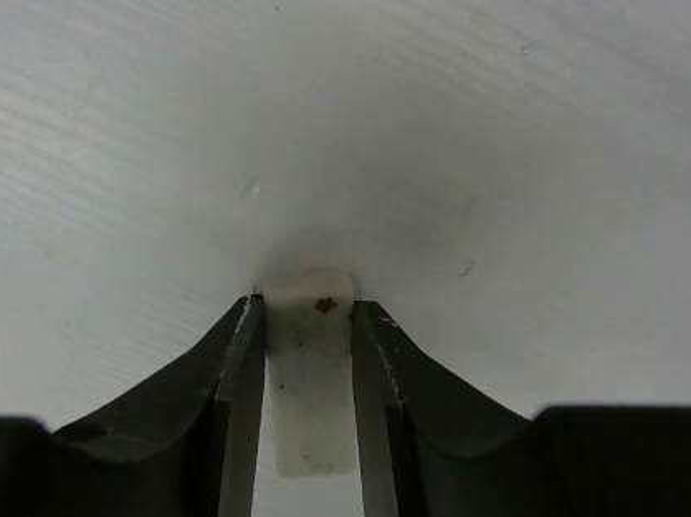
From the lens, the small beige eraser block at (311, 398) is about 157 millimetres away.
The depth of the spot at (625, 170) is 146 millimetres.
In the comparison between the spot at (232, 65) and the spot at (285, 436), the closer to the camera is the spot at (232, 65).
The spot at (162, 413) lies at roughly 82 millimetres from the camera.
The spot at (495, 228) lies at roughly 150 millimetres from the camera.
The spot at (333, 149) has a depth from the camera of 136 millimetres.
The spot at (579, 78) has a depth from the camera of 135 millimetres.
